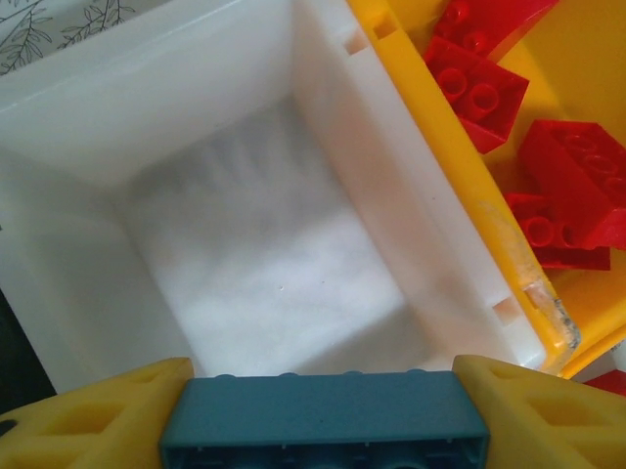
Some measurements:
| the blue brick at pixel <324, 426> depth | 66 millimeters |
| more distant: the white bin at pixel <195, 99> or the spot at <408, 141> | the white bin at pixel <195, 99> |
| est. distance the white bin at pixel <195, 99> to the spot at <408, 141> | 85 millimeters |
